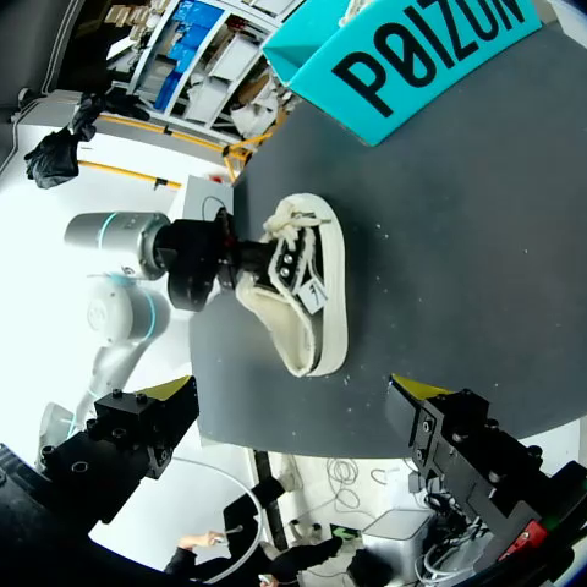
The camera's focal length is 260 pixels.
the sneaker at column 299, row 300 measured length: 23.9 cm
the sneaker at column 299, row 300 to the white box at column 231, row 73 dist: 215.8 cm
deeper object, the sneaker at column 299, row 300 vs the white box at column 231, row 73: the white box
